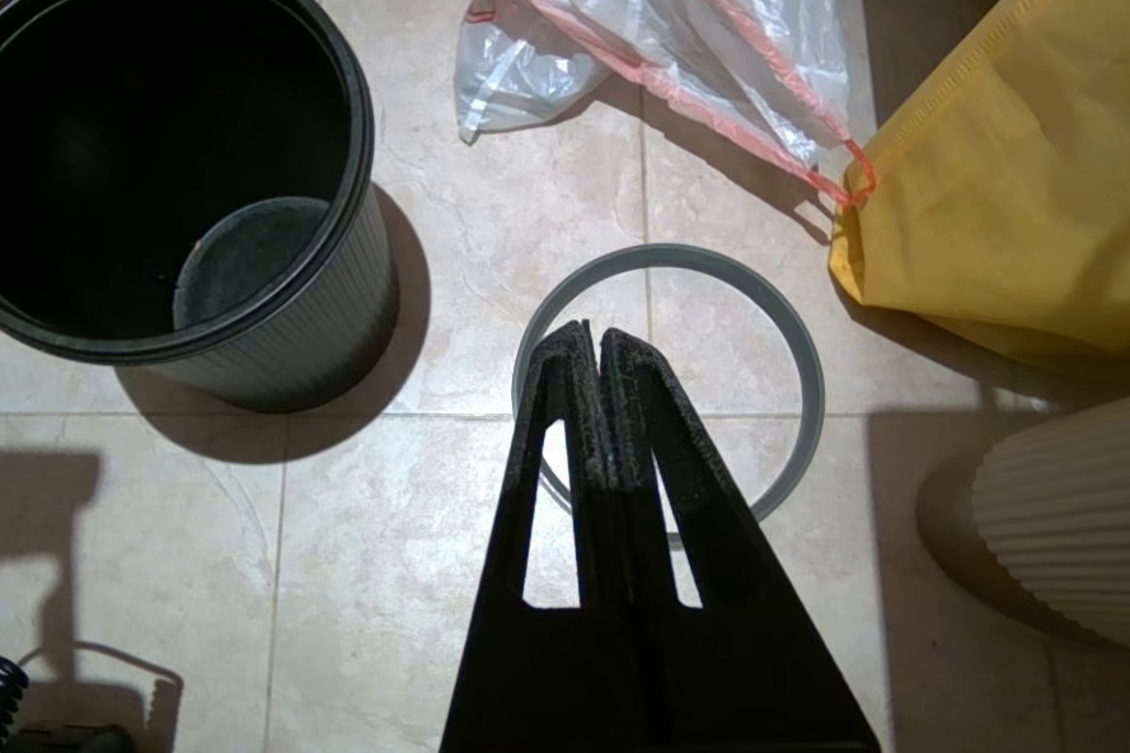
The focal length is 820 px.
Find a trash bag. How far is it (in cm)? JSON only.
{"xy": [695, 4], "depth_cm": 59.5}
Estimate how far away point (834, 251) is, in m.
0.683
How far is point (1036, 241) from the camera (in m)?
0.512
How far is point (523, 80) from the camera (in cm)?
69.4
